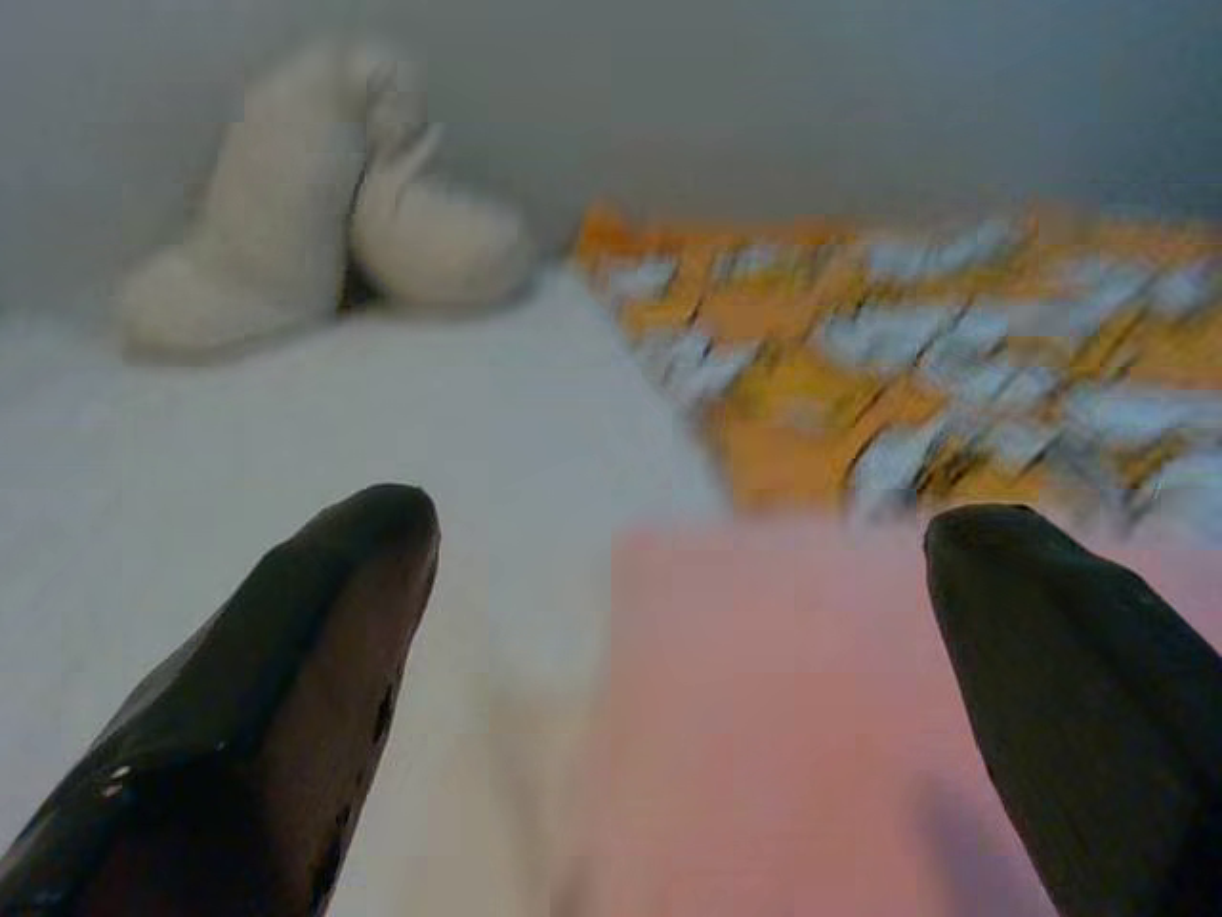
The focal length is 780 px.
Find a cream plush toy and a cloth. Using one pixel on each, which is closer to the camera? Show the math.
Cream plush toy: pixel (337, 119), depth ≈ 81.8 cm
Cloth: pixel (871, 371), depth ≈ 62.7 cm
Compare the depths: 62.7 < 81.8
Closer: cloth
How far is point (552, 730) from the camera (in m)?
0.32
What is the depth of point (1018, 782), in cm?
8.2
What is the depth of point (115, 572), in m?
0.45
